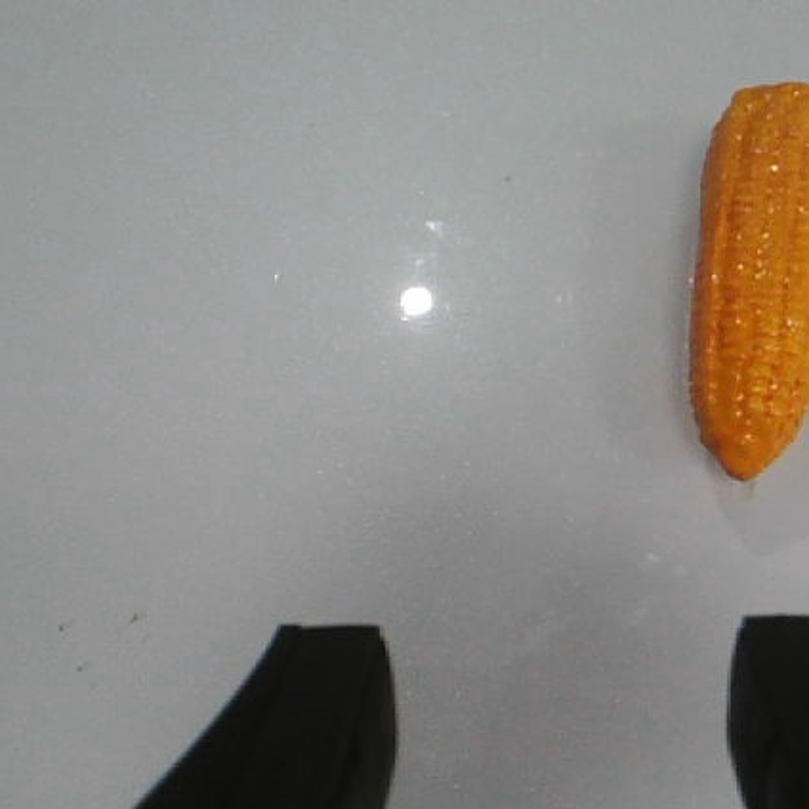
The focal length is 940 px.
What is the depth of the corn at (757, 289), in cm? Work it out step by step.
True size ≈ 12.9 cm
Endpoints: (732, 473), (787, 84)
Size in pixels = sqrt((787 - 732)^2 + (473 - 84)^2) = 393 px
Distance from the camera = focal length * true size / size in pixels = 940 * 12.9 / 393 = 30.9 cm
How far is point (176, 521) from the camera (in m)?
0.307
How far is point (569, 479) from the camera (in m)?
0.304
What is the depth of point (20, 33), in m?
0.398
